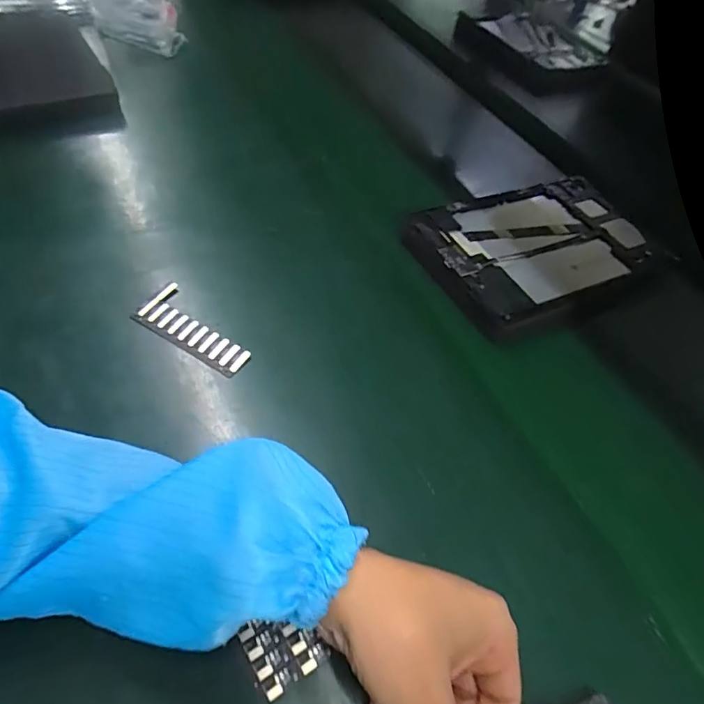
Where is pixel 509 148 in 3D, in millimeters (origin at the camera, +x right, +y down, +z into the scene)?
(377, -485, 1181)

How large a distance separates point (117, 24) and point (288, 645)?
0.730 m

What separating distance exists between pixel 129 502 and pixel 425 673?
0.467ft

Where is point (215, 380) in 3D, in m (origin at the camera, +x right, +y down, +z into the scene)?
(-0.097, 0.021, 0.354)

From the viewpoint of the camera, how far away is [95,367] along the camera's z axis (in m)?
0.356

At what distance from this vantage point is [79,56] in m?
0.635

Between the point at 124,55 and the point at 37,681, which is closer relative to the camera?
the point at 37,681

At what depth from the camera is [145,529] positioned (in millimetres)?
205

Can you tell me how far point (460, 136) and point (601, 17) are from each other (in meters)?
0.348

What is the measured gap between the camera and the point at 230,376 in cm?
35.6

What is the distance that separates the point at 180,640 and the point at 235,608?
1.40 inches

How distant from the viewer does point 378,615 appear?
0.666ft

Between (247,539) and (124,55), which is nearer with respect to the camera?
(247,539)

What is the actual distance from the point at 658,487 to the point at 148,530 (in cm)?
45.4

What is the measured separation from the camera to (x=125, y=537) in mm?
205

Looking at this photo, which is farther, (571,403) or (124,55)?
(124,55)

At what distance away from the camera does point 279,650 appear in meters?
0.257

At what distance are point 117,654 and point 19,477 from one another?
0.106m

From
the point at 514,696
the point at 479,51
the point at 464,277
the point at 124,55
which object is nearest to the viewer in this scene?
the point at 514,696

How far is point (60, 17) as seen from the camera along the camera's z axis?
2.374ft

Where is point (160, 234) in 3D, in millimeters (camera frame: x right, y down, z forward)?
(-176, -108, 454)

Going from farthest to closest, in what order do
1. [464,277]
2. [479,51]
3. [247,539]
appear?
[479,51] > [464,277] > [247,539]

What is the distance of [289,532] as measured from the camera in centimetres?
21.1
